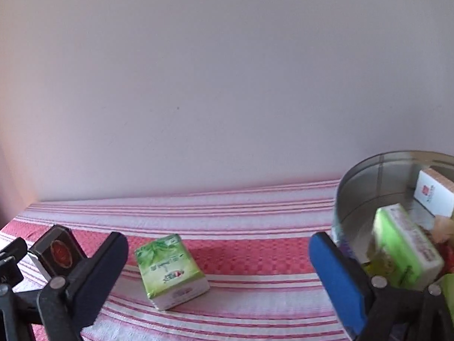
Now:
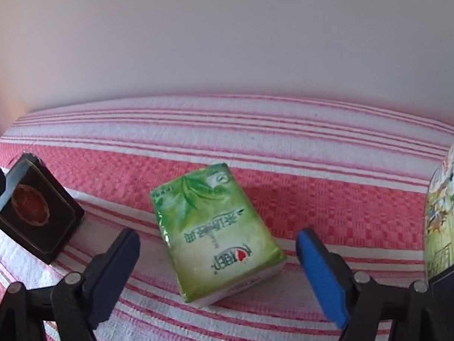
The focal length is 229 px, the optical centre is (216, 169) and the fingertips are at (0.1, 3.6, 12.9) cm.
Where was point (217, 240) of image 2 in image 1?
[167, 268]
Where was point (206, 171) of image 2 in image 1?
[166, 238]
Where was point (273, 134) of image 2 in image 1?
[216, 217]
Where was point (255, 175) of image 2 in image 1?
[200, 242]
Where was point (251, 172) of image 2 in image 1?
[198, 241]
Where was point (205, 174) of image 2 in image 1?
[165, 239]
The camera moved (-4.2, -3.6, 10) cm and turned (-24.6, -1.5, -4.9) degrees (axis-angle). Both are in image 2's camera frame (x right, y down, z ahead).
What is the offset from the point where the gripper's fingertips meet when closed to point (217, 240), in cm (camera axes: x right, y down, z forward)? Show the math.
In image 1: (167, 268)
Lens distortion: too large to triangulate
Estimated depth ≈ 10.6 cm
Right of the camera = (x − centre x) × depth ÷ focal length = (217 − 216) × 10.6 ÷ 229 = 0.0 cm
Down from the camera = (y − centre y) × depth ÷ focal length = (240 − 169) × 10.6 ÷ 229 = 3.3 cm
Offset = (right, down, depth) − fingertips = (0.0, 3.3, 10.6) − (0.1, 3.6, 12.9) = (-0.1, -0.3, -2.3) cm
If I closed now, would that point be between the fingertips? yes
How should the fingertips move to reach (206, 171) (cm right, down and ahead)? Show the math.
In image 1: (166, 238)
Lens distortion: too large to triangulate
Estimated depth ≈ 13.7 cm
Right of the camera = (x − centre x) × depth ÷ focal length = (206 − 216) × 13.7 ÷ 229 = -0.6 cm
Down from the camera = (y − centre y) × depth ÷ focal length = (171 − 169) × 13.7 ÷ 229 = 0.1 cm
Offset = (right, down, depth) − fingertips = (-0.6, 0.1, 13.7) − (0.1, 3.6, 12.9) = (-0.7, -3.5, 0.8) cm
If I closed now, would that point be between the fingertips? no
